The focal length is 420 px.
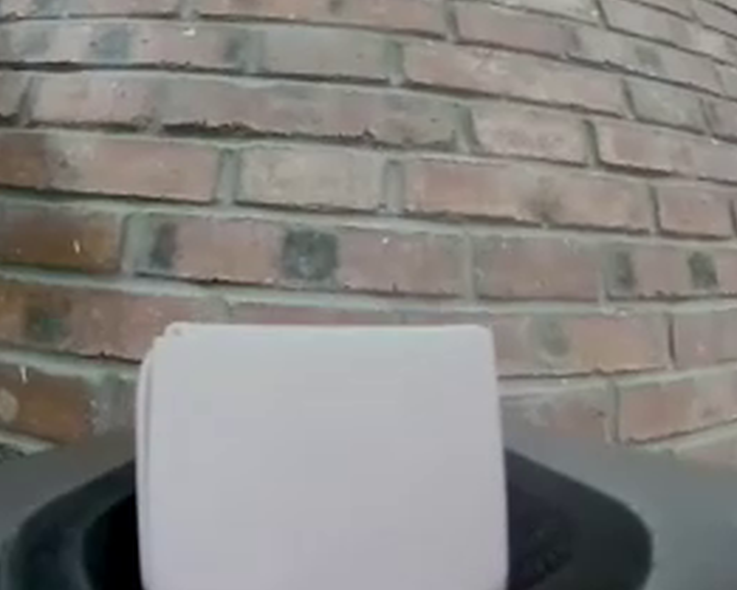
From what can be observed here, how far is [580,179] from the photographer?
0.344 m

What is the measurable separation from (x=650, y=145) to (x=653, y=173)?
0.031m

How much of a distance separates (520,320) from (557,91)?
215 mm

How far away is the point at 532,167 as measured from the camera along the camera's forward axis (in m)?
0.336

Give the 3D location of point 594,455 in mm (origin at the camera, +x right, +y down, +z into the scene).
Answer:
(45, 33, 83)

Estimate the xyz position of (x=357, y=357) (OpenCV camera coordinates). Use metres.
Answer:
(-0.002, 0.012, 0.083)

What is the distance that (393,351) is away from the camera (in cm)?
8.5

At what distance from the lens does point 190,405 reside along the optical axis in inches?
2.98

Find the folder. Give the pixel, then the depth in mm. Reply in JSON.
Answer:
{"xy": [320, 464], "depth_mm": 80}

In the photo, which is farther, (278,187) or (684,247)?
(684,247)

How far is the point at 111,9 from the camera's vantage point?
28.1 cm

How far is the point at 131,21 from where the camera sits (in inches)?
11.18

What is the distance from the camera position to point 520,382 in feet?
1.020

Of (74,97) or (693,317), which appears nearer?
(74,97)

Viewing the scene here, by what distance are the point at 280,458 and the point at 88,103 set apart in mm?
332

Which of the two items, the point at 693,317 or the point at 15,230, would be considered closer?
the point at 15,230

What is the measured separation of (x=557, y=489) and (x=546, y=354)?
25.6 cm

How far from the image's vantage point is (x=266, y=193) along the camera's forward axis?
0.291m
